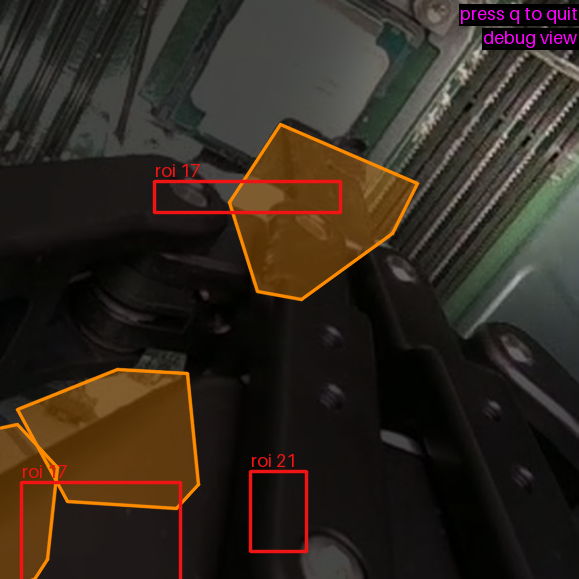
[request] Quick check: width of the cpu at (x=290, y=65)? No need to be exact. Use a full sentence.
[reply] In reality, the cpu at (x=290, y=65) is 42 mm wide.
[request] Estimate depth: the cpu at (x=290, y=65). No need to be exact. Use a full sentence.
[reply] The depth of the cpu at (x=290, y=65) is 215 mm.
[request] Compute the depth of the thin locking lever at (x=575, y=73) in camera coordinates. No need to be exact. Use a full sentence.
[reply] Relative to the camera, the thin locking lever at (x=575, y=73) sits at a depth of 220 mm.
